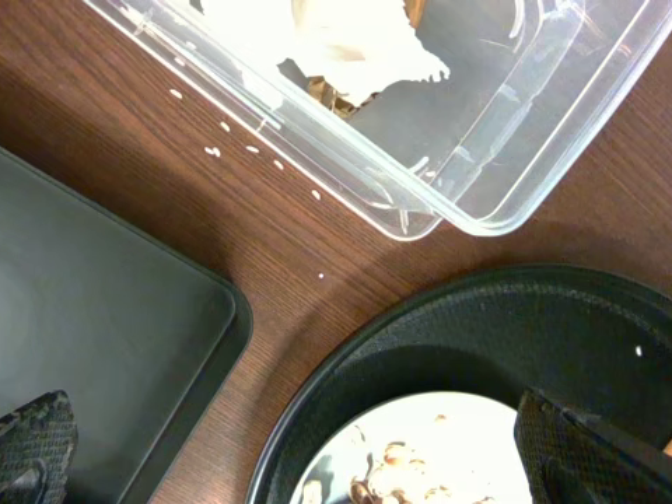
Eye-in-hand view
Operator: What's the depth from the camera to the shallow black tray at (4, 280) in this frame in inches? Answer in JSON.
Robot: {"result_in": 9.4}
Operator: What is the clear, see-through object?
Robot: A plastic container
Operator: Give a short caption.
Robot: Containers and scattered bits on a wooden table
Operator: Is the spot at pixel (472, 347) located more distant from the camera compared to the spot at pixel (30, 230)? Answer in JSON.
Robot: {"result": true}
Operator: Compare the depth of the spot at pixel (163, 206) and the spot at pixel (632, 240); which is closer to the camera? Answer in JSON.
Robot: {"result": "spot at pixel (163, 206)"}
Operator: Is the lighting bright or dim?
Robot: Bright
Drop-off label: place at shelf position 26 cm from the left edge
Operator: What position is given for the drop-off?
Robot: 26 cm from the left edge
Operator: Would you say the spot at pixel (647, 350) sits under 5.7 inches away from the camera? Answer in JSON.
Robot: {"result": false}
